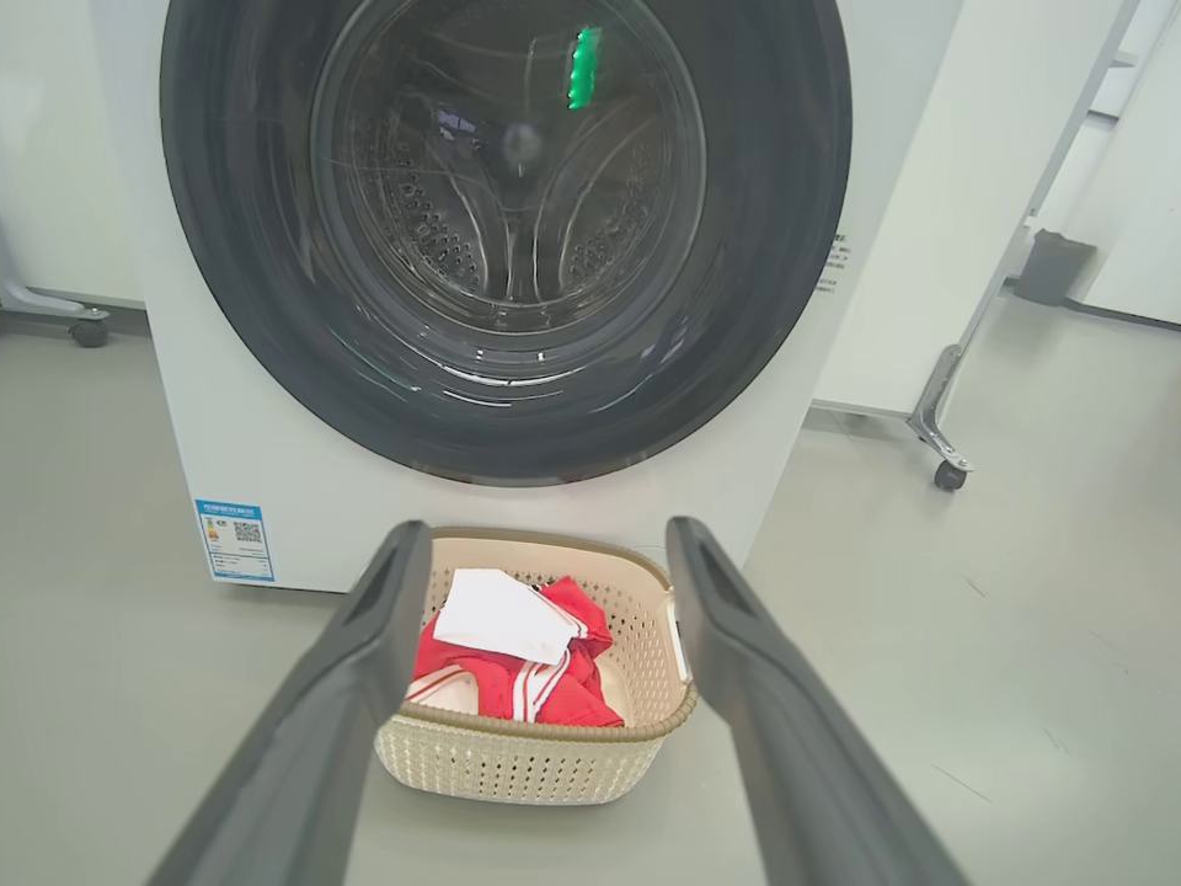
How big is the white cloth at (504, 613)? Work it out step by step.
Real size ≈ 12.6 cm
Opposite edges: (447, 600), (581, 631)
Size in pixels = √((581 - 447)² + (631 - 600)²) = 138 px
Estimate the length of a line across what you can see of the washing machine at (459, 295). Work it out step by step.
Real size ≈ 60.3 cm
Opposite edges: (144, 295), (846, 295)
Size in pixels = 846 - 144 = 702 px
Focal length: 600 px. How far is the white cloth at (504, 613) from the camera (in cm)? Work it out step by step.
Depth = focal length × real size / size in pixels = 600 × 12.6 / 138 = 54.8 cm
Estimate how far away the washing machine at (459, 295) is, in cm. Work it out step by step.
Depth = focal length × real size / size in pixels = 600 × 60.3 / 702 = 51.5 cm
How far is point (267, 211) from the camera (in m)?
0.469
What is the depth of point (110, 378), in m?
0.884
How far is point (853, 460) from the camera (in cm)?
115.6
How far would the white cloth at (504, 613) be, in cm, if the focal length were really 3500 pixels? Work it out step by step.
Depth = focal length × real size / size in pixels = 3500 × 12.6 / 138 = 319.6 cm
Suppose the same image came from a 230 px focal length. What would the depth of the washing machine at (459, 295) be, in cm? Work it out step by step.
Depth = focal length × real size / size in pixels = 230 × 60.3 / 702 = 19.8 cm
